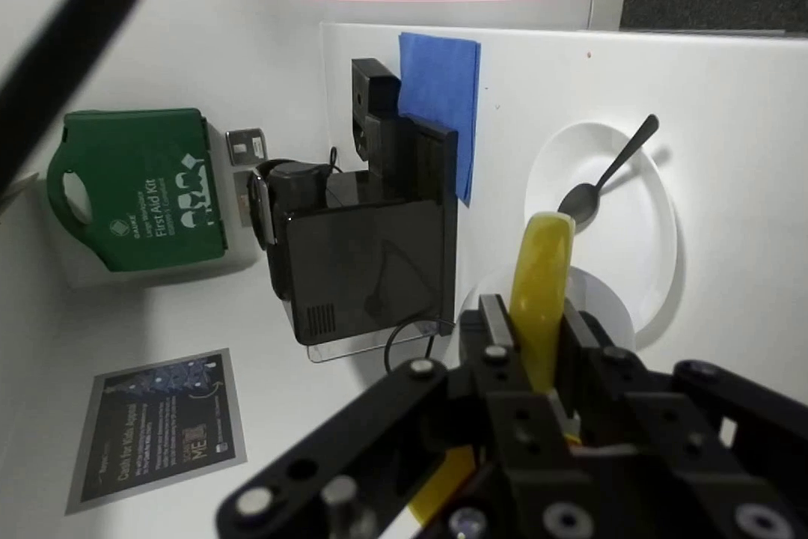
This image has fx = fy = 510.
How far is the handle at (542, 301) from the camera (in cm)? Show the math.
Actual span ≈ 1.6 cm
Opposite edges: (510, 297), (563, 304)
Span in the image = √((563 - 510)² + (304 - 297)²) = 53 px
Depth = focal length × actual span / span in the image = 510 × 1.6 / 53 = 15.4 cm
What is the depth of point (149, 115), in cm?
104.9
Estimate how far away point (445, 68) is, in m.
0.67
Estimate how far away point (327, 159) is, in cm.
133.7
